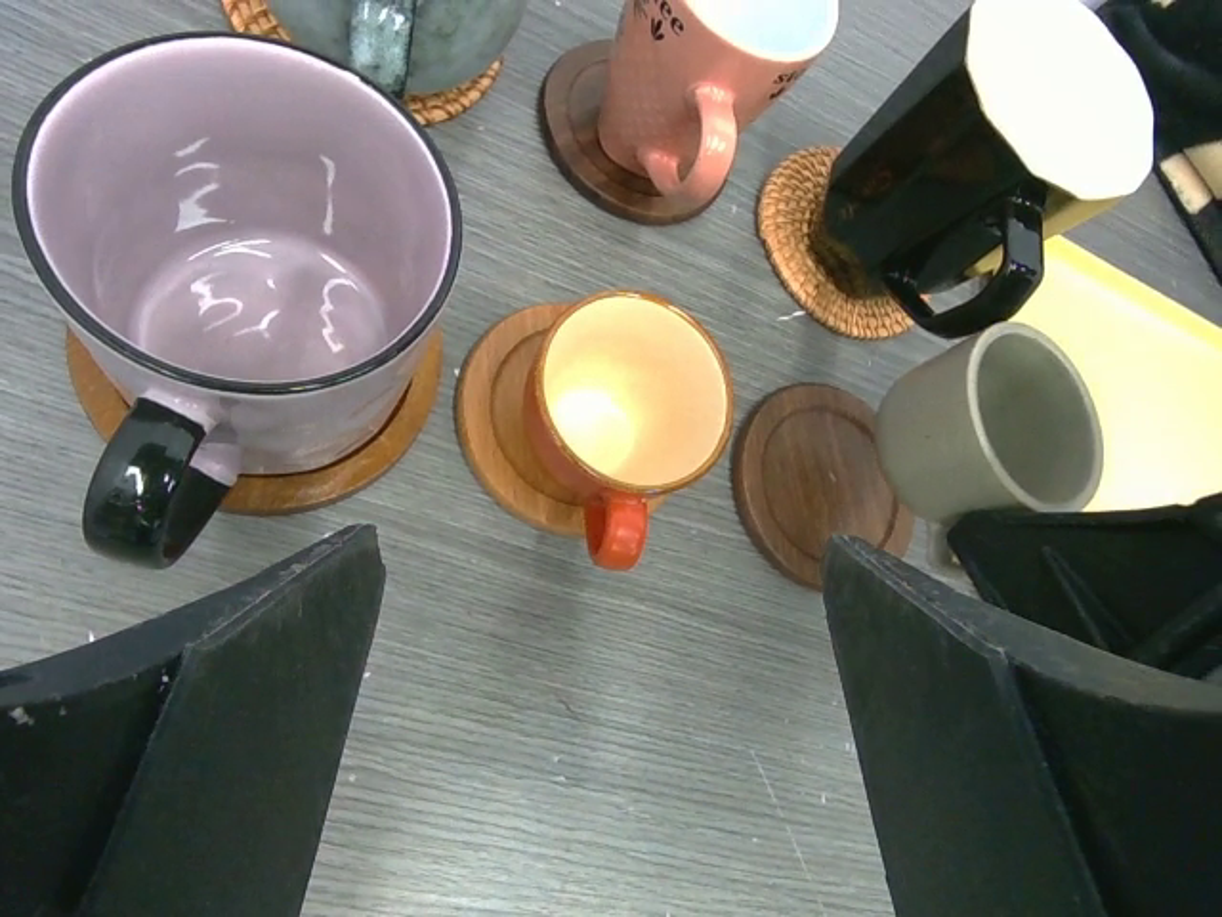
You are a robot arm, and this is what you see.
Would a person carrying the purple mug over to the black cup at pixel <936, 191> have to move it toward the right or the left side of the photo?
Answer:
Right
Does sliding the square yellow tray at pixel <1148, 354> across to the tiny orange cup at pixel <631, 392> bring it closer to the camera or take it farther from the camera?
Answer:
Closer
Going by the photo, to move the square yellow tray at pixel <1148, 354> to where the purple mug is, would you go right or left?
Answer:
Left
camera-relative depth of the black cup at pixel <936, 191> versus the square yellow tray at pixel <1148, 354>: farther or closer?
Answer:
Closer
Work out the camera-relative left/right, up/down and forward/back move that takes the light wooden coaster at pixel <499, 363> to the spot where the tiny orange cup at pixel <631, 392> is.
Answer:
Right 46 millimetres; down 14 millimetres; back 44 millimetres
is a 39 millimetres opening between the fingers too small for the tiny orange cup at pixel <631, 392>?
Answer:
Yes
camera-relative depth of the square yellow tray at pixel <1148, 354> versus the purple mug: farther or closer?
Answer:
Farther
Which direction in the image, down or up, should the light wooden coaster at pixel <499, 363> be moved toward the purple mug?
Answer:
Up
